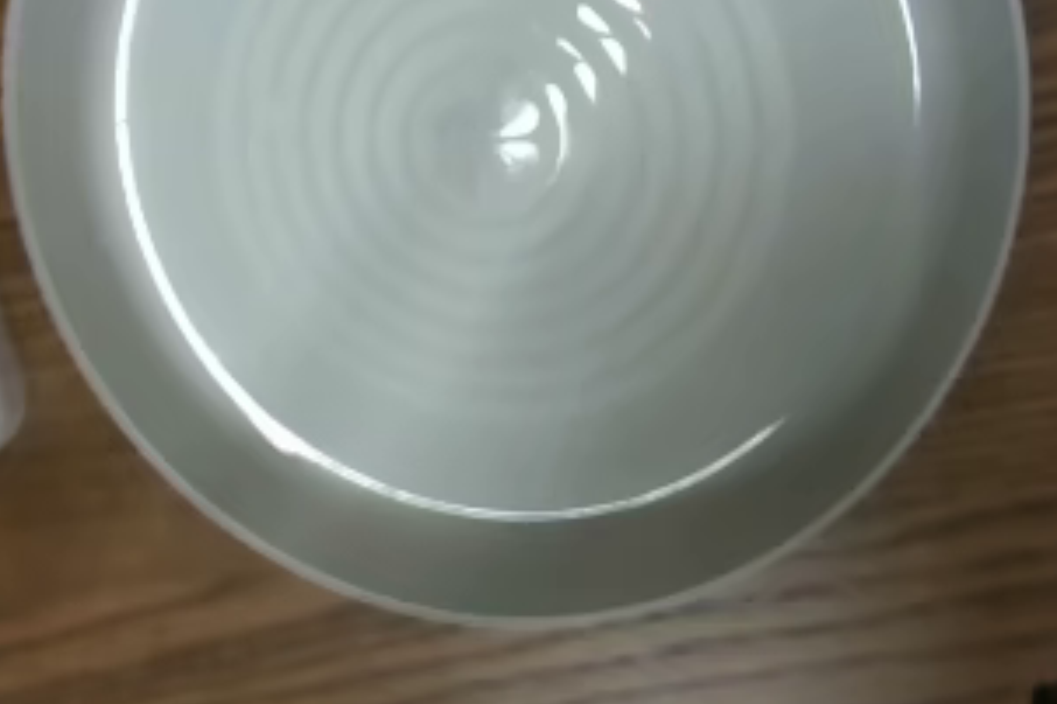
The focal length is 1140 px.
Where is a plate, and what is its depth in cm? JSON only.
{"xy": [516, 33], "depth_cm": 21.0}
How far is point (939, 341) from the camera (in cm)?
20.5
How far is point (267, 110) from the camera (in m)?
0.227
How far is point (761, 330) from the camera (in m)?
0.213
